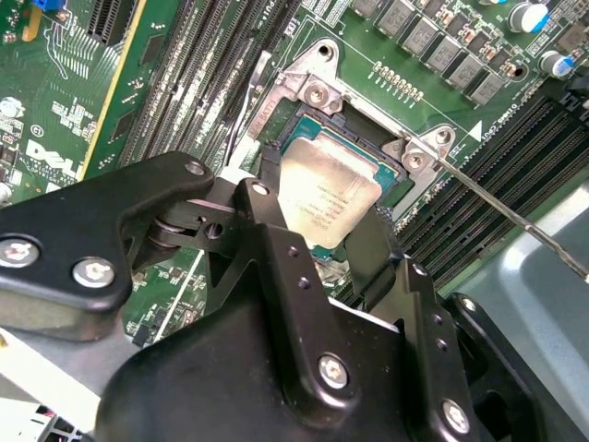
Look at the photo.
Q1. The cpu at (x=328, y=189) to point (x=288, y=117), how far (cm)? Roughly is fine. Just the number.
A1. 3

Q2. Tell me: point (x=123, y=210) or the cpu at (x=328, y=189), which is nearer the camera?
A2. point (x=123, y=210)

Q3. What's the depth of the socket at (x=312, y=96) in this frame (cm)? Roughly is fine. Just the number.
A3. 13

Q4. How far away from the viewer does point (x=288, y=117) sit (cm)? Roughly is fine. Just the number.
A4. 14

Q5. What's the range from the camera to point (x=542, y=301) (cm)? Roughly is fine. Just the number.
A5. 15

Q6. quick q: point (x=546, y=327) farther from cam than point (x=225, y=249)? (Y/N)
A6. Y

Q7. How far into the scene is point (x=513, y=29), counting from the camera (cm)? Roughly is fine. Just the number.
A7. 12

